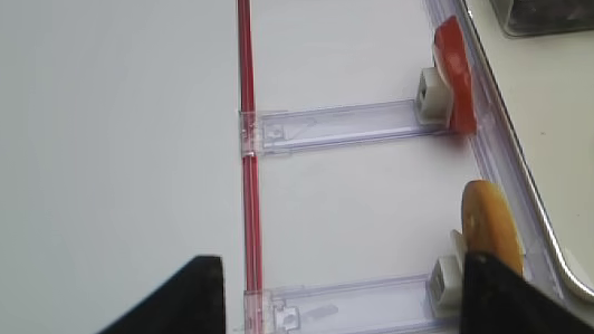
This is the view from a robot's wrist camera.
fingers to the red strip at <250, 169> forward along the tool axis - 236 millimeters
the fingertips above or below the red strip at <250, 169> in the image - below
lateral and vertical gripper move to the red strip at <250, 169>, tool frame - 58 millimeters to the left, 64 millimeters down
